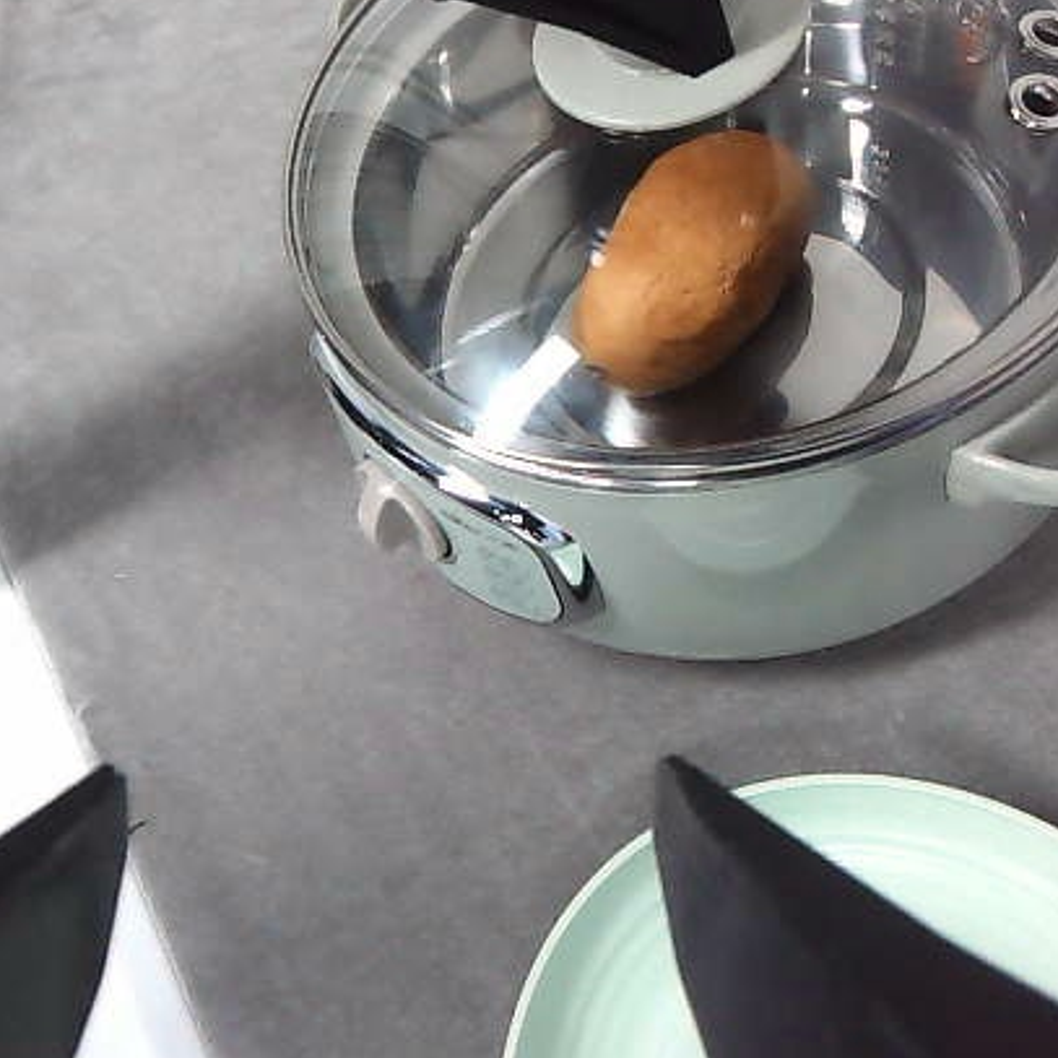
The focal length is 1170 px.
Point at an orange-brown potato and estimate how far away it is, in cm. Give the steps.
Position in the image: (695, 263)
Opposite edges: (616, 384), (774, 139)
Size in the image = √((774 − 616)² + (384 − 139)²) = 292 px
True size ≈ 8.9 cm
Depth = focal length × true size / size in the image = 1170 × 8.9 / 292 = 35.7 cm
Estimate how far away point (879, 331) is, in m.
0.401
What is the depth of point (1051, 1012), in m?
0.078
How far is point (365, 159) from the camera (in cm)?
38.6
